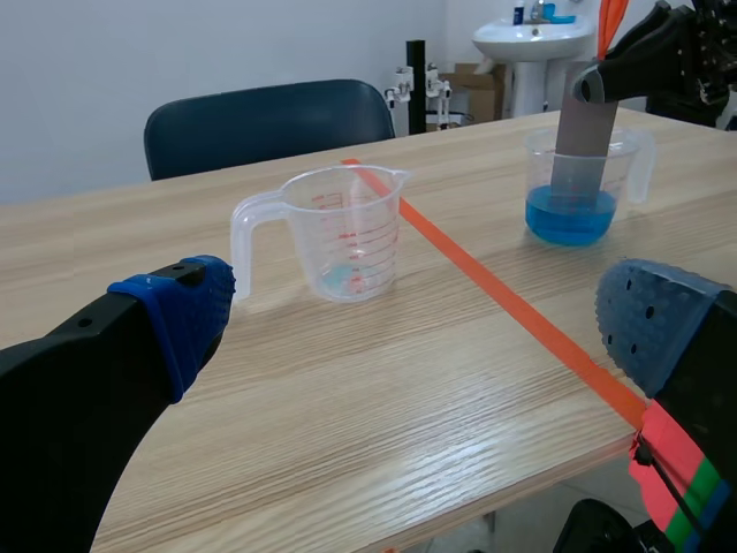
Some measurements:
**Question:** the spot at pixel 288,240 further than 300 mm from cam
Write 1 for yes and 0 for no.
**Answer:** 1

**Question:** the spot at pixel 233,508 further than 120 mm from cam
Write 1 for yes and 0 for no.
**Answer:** 1

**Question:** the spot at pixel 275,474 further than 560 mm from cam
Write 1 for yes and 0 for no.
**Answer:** 0

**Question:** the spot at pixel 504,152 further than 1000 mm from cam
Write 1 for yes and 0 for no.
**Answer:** 0

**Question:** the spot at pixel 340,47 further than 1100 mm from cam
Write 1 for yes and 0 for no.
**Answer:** 1

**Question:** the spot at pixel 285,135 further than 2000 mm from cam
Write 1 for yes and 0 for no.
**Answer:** 0

